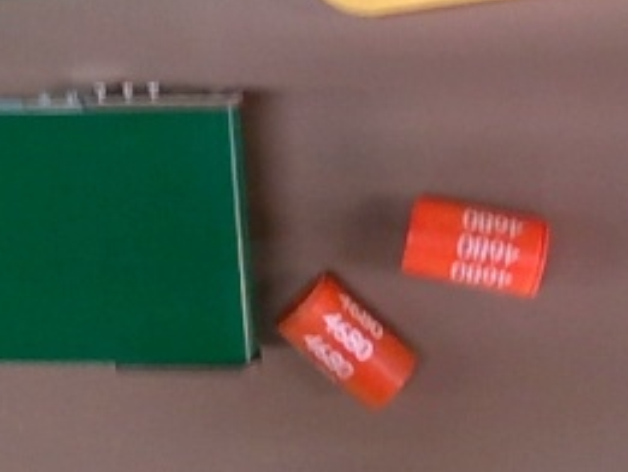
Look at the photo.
- the orange numbered cylinder at (x=326, y=326) aperture needed (cm): 4.6
- longest side of the orange numbered cylinder at (x=326, y=326) (cm): 8.3
- depth at the orange numbered cylinder at (x=326, y=326) (cm): 56.5
